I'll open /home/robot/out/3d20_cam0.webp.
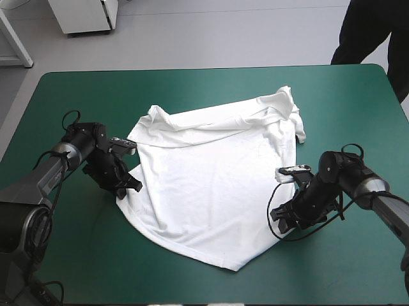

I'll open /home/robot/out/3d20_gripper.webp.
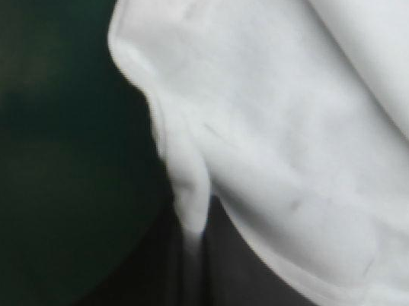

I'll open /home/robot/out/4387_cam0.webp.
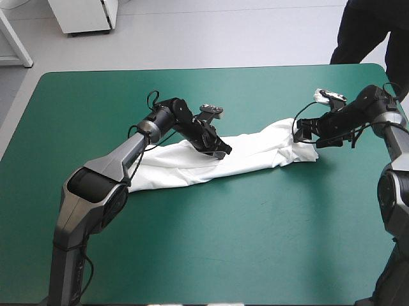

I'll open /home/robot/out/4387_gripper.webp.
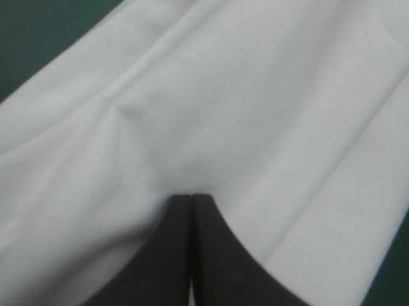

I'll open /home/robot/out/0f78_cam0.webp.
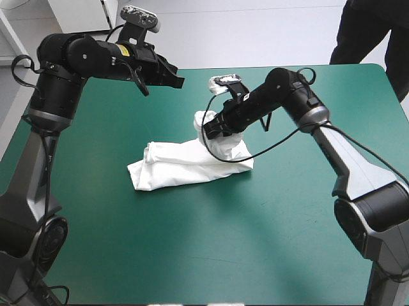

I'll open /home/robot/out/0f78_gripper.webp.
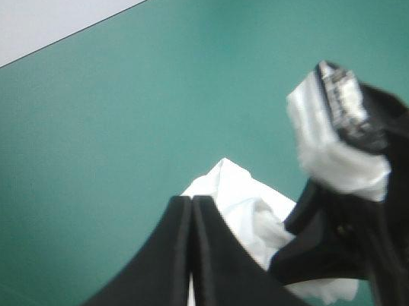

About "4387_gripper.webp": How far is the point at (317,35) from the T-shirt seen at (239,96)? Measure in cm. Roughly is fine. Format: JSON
{"estimate_cm": 4}

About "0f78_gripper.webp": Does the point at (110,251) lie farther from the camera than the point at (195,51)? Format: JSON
{"estimate": false}

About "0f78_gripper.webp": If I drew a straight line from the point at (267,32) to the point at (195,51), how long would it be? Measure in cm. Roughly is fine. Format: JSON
{"estimate_cm": 12}

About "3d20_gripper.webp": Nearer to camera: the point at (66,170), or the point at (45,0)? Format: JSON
{"estimate": "point at (45,0)"}

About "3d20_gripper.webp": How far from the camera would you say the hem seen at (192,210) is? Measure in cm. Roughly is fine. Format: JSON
{"estimate_cm": 11}

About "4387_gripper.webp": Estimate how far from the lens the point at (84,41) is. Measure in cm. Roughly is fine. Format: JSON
{"estimate_cm": 11}

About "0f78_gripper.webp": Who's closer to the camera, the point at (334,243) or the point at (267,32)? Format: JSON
{"estimate": "point at (334,243)"}

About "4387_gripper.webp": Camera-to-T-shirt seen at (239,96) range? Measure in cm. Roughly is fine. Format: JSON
{"estimate_cm": 13}

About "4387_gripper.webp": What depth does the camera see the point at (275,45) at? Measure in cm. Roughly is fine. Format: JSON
{"estimate_cm": 13}

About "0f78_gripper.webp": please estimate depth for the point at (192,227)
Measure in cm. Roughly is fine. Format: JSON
{"estimate_cm": 10}

